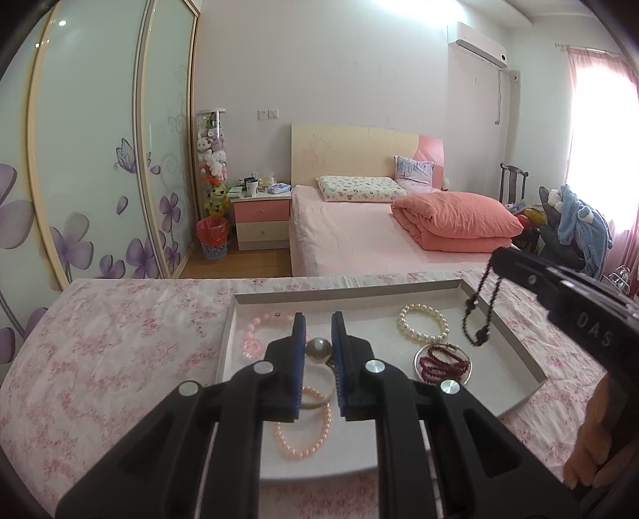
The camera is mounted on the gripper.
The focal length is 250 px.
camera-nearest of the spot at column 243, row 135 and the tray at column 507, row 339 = tray at column 507, row 339
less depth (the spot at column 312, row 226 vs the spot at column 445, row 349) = spot at column 445, row 349
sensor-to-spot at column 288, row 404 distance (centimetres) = 6.3
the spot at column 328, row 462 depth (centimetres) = 14.5
